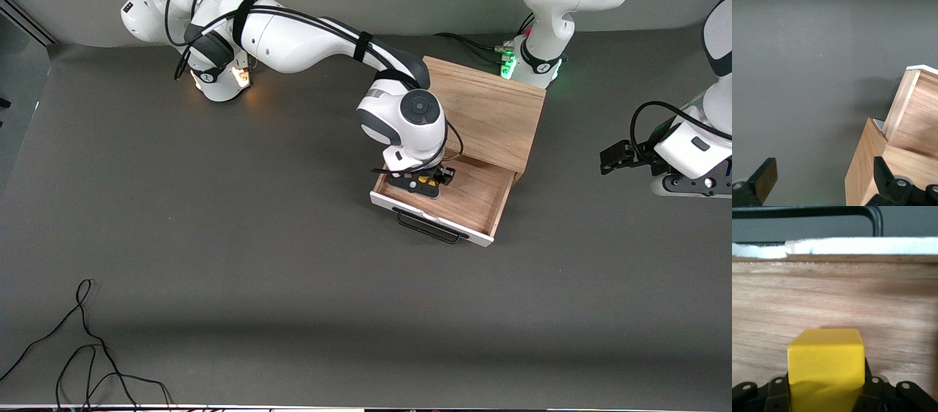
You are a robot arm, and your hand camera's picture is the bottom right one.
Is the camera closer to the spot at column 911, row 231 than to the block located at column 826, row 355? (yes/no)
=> no
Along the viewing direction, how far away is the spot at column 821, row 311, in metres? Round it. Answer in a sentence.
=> The distance from the camera to the spot at column 821, row 311 comes out to 0.17 m.
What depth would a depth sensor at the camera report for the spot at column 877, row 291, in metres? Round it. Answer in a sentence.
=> The spot at column 877, row 291 is at a depth of 0.16 m.
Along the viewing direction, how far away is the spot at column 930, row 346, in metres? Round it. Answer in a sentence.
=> Along the camera's viewing axis, the spot at column 930, row 346 is 0.16 m out.
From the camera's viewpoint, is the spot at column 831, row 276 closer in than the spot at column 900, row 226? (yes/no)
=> yes
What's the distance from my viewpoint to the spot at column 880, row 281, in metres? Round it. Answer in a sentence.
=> The depth of the spot at column 880, row 281 is 0.16 m.
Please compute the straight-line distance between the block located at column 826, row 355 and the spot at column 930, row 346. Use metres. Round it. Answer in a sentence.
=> The real-world distance between the block located at column 826, row 355 and the spot at column 930, row 346 is approximately 0.12 m.
